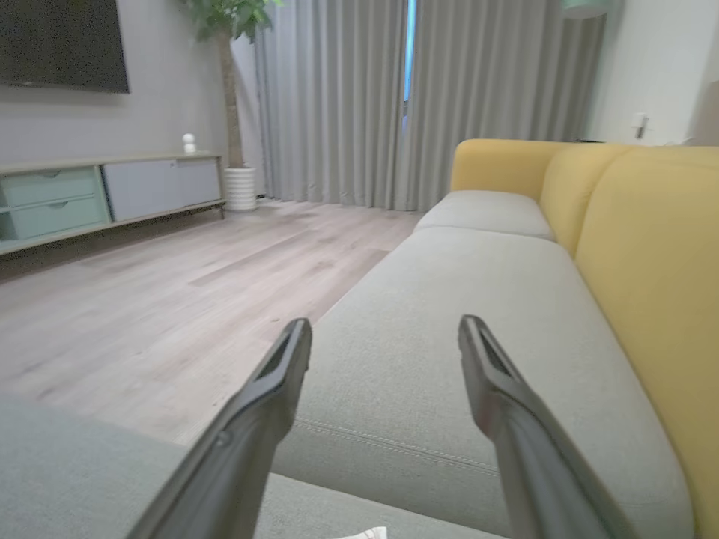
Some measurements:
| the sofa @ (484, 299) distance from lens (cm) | 71.7 |
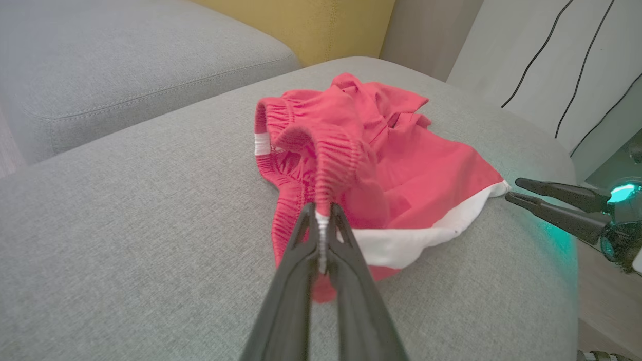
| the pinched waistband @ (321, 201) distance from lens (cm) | 10.2 |
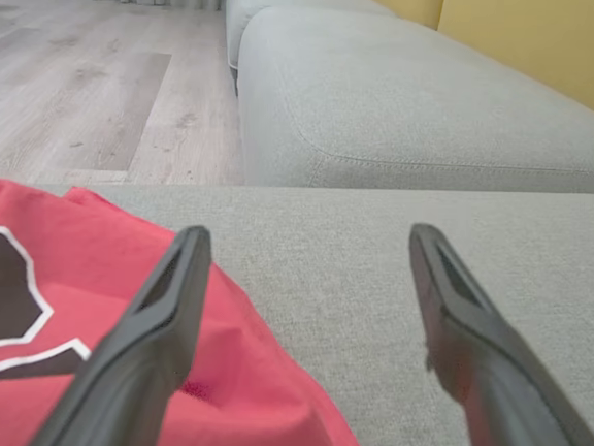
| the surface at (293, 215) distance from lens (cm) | 34.6 |
